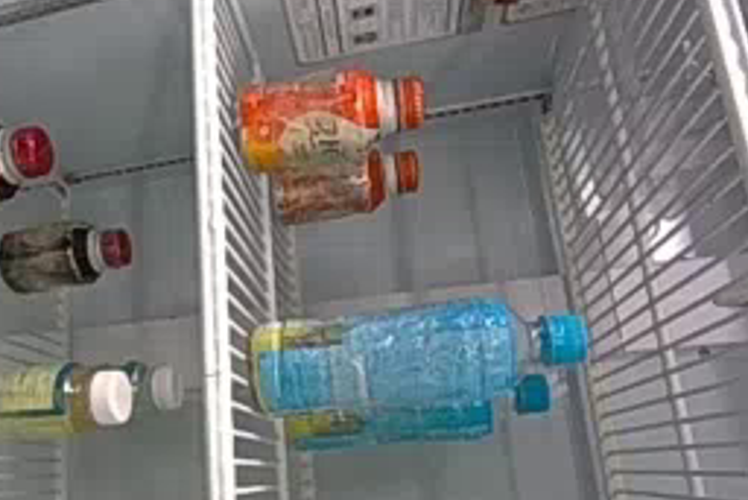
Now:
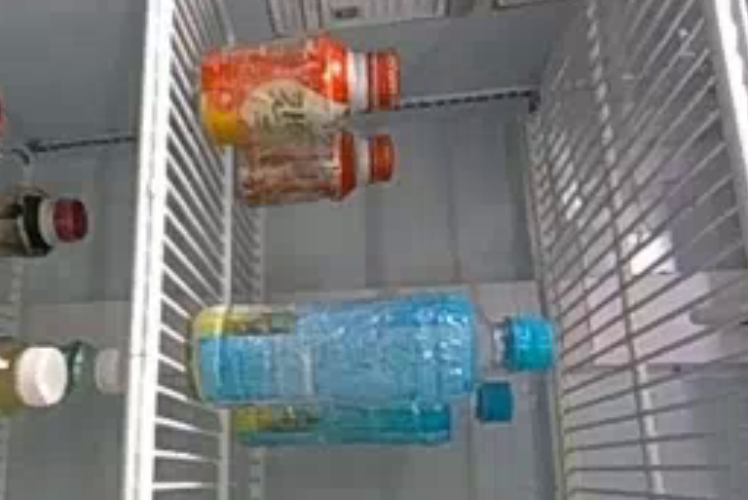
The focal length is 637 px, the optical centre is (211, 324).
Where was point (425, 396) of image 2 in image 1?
[470, 393]
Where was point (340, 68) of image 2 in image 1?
[370, 97]
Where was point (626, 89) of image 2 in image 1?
[637, 95]
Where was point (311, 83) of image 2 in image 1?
[344, 112]
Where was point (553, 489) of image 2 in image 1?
[592, 473]
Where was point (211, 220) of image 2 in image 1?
[256, 242]
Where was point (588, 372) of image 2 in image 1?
[618, 360]
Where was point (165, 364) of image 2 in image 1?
[235, 381]
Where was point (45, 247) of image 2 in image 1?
[94, 274]
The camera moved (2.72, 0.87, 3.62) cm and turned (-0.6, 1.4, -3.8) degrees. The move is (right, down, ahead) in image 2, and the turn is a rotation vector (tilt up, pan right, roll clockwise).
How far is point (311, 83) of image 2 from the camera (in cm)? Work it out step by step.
Match in image 1: (344, 112)
Lens distortion: small
With the camera's turn undone = (344, 112) rotated by (0.6, -1.4, 3.8) degrees = (342, 114)
Disparity in x = 342 - 311 = 31 px
Pixels from centre = 342 - 211 = 131 px
Depth = (focal length * move right - pixels from centre * move ahead) / disparity = (637 * 2.72 - 131 * 3.62) / 31 = (1732.64 - 474.22) / 31 = 1258.42 / 31 = 40.6 cm
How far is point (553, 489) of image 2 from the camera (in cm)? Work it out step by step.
Match in image 1: (592, 473)
Lens distortion: small
With the camera's turn undone = (592, 473) rotated by (0.6, -1.4, 3.8) degrees = (560, 488)
Disparity in x = 560 - 553 = 7 px, too small to triangulate
Estimated depth: about 58.3 cm
